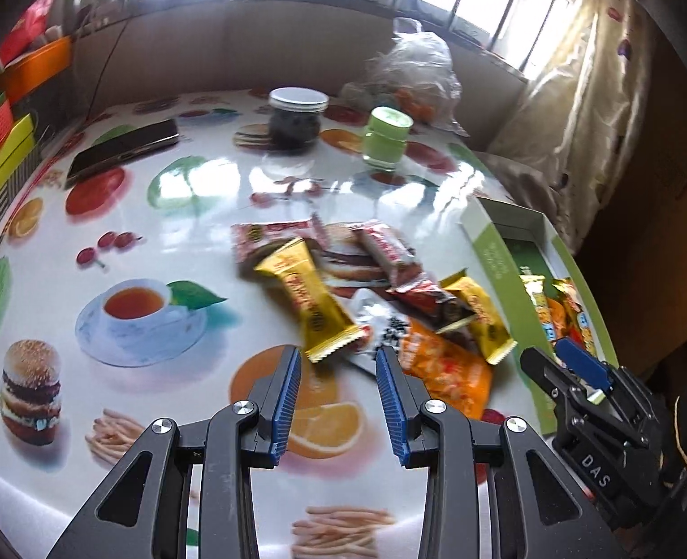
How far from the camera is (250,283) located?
185 mm

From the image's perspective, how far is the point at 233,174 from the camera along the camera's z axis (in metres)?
0.251

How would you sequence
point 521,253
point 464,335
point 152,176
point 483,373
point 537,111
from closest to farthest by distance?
point 483,373
point 464,335
point 152,176
point 521,253
point 537,111

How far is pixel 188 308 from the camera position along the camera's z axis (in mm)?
163

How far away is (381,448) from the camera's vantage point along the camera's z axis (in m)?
0.143

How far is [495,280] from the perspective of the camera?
23.7 centimetres

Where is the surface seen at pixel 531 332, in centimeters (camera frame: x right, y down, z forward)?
(16.1, 4.4, 19.3)

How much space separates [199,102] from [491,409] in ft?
1.845

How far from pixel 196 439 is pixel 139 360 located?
0.110m

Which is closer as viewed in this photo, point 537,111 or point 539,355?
point 539,355

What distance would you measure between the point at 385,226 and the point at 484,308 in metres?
0.104

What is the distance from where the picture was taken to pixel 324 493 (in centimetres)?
12.0

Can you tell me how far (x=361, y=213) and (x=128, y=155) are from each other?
0.290m

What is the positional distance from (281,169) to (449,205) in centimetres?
19.8

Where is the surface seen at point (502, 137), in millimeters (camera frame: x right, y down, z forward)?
(440, -391, 597)

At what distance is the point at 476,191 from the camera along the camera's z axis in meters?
0.351

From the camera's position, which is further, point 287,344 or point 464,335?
point 464,335

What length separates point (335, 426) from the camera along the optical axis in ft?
0.476

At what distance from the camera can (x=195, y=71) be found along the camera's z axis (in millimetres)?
362

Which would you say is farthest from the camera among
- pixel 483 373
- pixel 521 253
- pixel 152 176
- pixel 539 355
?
pixel 521 253

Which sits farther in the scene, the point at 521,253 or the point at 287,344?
the point at 521,253

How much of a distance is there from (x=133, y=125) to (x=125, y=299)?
1.094ft

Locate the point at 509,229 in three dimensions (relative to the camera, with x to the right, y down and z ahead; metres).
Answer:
(0.212, -0.065, 0.303)
